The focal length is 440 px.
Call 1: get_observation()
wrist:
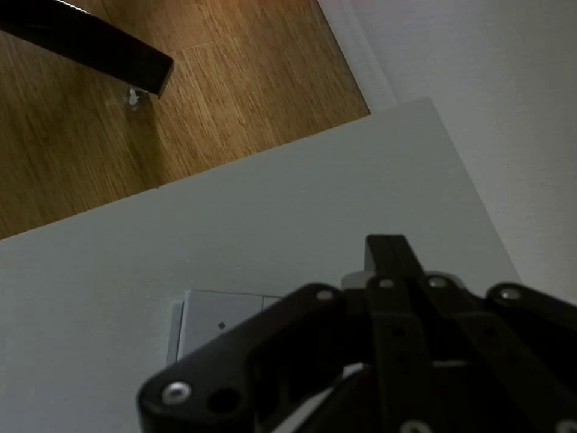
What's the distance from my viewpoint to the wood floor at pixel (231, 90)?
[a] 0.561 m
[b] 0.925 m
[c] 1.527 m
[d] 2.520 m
[b]
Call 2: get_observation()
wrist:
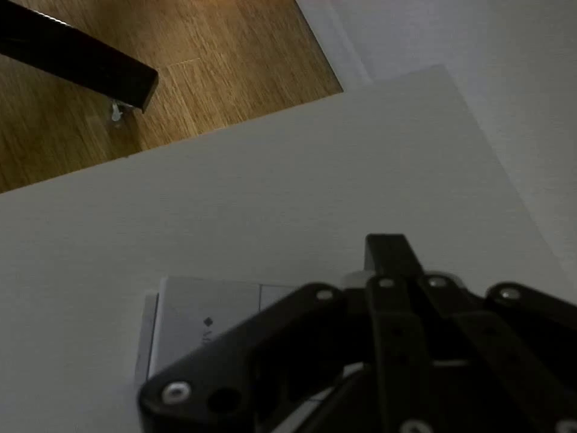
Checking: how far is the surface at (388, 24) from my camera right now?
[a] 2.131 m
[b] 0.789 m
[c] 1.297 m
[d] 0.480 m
[b]
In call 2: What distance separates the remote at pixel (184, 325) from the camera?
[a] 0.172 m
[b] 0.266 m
[a]
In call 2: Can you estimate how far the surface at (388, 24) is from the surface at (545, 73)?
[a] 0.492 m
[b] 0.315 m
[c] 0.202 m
[b]
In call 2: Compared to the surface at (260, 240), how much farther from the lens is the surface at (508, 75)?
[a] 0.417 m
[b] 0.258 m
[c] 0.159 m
[a]
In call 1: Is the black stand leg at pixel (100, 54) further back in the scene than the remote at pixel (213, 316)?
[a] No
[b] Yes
[b]
